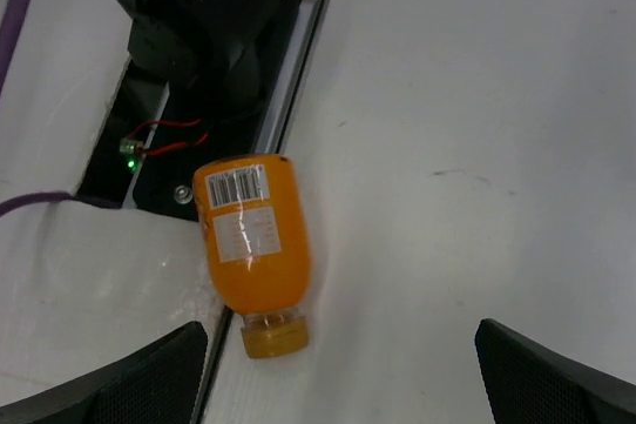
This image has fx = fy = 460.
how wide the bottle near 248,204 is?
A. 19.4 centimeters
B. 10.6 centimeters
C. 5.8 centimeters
C. 5.8 centimeters

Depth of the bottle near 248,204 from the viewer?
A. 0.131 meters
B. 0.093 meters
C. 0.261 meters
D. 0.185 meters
C. 0.261 meters

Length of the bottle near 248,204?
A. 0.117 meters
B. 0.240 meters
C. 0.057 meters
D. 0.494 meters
A. 0.117 meters

